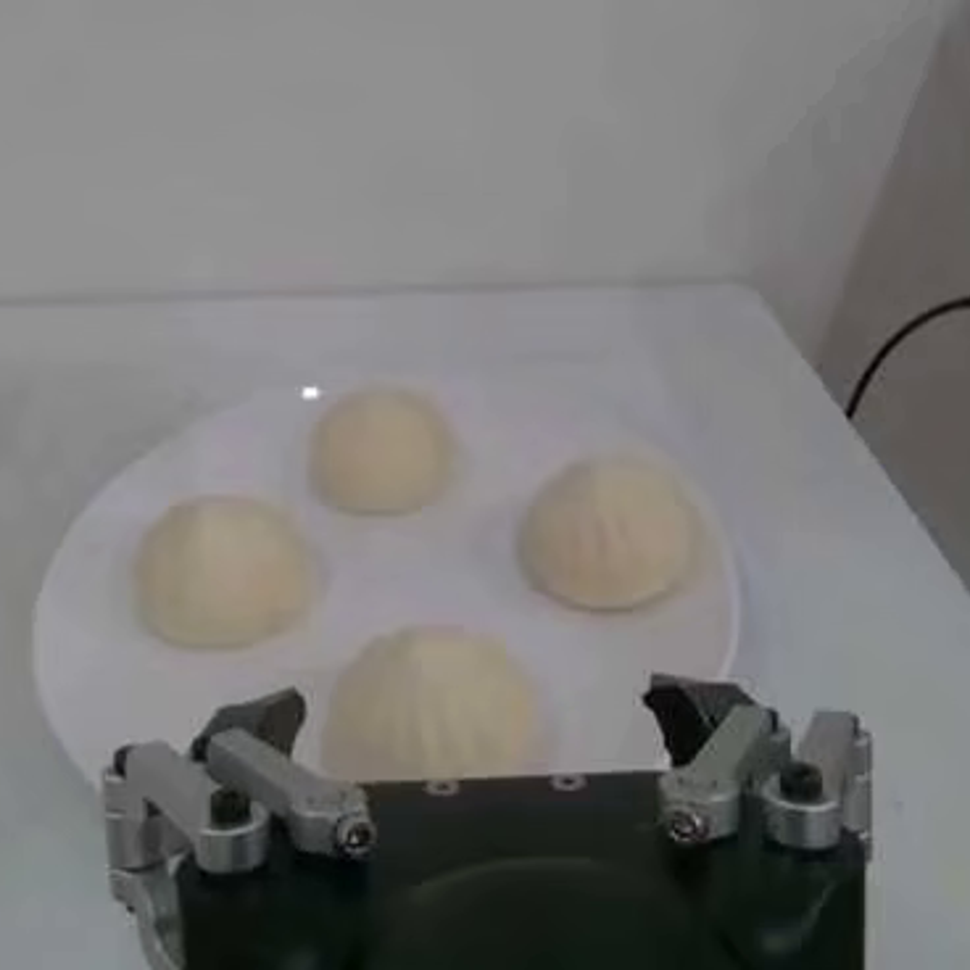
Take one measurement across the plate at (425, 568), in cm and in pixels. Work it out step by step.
Real size ~ 31.6 cm
Opposite edges: (43, 587), (734, 569)
Apparent size = sqrt((734 - 43)**2 + (587 - 569)**2) = 691 px
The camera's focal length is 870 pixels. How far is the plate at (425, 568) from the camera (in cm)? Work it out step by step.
Depth = focal length * real size / apparent size = 870 * 31.6 / 691 = 39.8 cm
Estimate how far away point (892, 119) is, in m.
0.576
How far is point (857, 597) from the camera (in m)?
0.412
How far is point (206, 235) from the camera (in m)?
0.658
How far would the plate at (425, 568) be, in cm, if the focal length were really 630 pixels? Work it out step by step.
Depth = focal length * real size / apparent size = 630 * 31.6 / 691 = 28.8 cm
